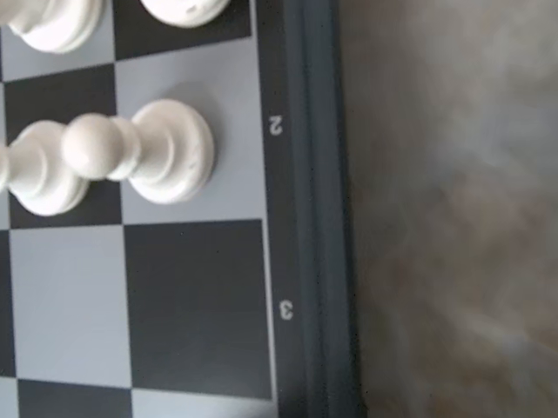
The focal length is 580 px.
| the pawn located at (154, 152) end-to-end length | 0.023 m. |
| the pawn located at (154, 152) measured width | 0.014 m. |
